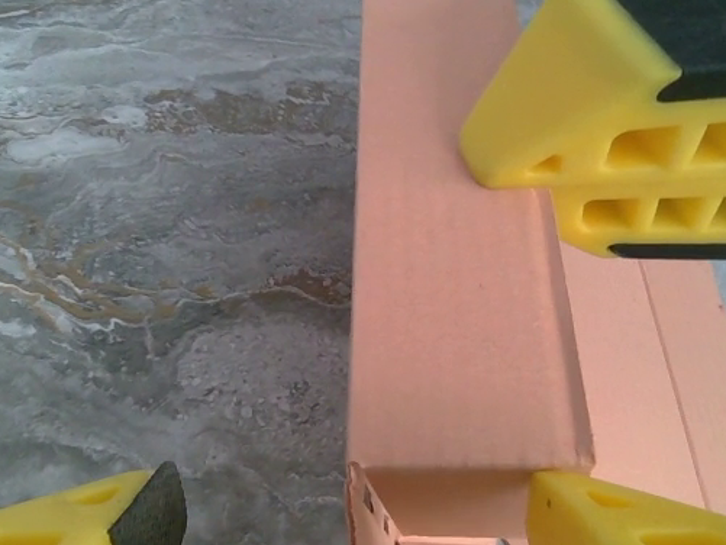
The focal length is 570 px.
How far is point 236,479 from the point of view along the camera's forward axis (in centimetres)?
17.0

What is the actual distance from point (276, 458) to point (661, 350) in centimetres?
20.0

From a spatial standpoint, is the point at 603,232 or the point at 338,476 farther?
the point at 338,476

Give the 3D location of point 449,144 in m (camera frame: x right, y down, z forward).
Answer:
(0.018, -0.027, 0.121)

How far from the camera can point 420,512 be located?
10.7 cm

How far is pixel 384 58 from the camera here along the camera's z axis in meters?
0.14

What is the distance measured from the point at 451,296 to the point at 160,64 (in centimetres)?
21.2

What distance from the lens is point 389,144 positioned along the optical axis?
0.401ft

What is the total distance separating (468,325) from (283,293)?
12.4 cm

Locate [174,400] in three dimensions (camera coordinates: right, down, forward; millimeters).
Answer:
(-59, 40, 175)

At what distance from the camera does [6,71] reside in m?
0.22

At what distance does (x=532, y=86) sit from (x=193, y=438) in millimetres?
136

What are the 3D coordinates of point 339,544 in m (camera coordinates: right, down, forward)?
(-0.007, 0.083, 0.171)

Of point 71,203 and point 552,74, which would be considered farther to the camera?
point 71,203

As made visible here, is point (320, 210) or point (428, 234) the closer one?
point (428, 234)

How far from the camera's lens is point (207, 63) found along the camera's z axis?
26.9cm

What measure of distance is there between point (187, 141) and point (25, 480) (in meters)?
0.14

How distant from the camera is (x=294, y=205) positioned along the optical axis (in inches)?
9.46

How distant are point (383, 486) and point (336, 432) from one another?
98 mm

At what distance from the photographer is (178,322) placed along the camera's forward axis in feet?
0.62

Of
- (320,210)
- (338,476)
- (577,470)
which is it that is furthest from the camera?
(320,210)

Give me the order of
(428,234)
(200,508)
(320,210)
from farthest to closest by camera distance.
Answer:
(320,210)
(200,508)
(428,234)

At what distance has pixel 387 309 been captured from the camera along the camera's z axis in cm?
10.3
